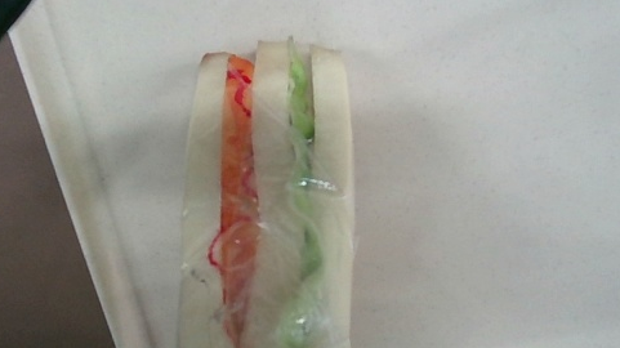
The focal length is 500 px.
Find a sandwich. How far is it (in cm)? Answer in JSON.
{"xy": [267, 263], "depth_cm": 13.2}
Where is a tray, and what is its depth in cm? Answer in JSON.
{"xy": [521, 70], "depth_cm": 18.3}
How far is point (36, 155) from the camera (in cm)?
21.0
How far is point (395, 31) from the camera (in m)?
0.18
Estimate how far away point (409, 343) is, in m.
0.22
